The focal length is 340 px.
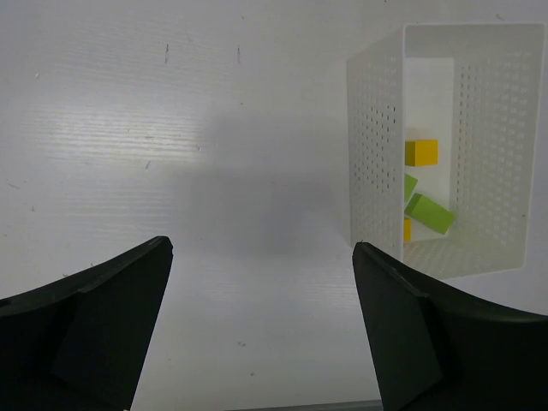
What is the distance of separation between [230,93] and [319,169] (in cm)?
11.5

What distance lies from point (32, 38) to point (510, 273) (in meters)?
0.562

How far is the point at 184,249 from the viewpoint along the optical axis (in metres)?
0.335

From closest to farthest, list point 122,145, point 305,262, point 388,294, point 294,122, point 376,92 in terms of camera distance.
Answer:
point 388,294
point 376,92
point 122,145
point 294,122
point 305,262

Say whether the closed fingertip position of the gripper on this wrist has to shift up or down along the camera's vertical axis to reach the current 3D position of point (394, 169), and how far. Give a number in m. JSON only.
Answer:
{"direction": "up", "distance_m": 0.047}

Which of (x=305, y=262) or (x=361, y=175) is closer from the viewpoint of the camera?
(x=361, y=175)

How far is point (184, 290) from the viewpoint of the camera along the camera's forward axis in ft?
1.124

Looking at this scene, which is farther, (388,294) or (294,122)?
(294,122)

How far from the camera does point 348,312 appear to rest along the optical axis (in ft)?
1.253

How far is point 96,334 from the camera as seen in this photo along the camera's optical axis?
0.089m

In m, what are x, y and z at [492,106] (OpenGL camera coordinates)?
(0.205, 0.096, -0.313)

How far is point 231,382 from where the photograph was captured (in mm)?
372

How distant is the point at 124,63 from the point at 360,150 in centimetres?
22.8

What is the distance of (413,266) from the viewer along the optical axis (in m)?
0.336

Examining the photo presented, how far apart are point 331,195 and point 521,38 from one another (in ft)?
0.672

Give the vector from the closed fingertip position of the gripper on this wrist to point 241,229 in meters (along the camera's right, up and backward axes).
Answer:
(-0.027, -0.005, -0.192)

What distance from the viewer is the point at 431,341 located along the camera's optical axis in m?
0.075

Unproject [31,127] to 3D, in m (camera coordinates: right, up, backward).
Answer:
(-0.212, 0.071, -0.291)

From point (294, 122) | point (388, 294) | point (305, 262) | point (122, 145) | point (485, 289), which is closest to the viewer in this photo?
point (388, 294)

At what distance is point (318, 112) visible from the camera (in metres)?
0.334

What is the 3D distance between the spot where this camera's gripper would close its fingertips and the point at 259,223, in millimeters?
194

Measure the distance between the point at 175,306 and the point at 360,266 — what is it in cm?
25.9

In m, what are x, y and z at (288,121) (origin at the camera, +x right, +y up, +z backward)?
(0.015, 0.086, -0.330)

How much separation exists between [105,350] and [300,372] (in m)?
0.337

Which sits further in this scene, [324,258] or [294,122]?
[324,258]

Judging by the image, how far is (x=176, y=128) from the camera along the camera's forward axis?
312 mm

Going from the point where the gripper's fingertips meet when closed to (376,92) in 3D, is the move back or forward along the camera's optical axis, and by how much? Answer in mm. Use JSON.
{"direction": "forward", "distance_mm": 132}
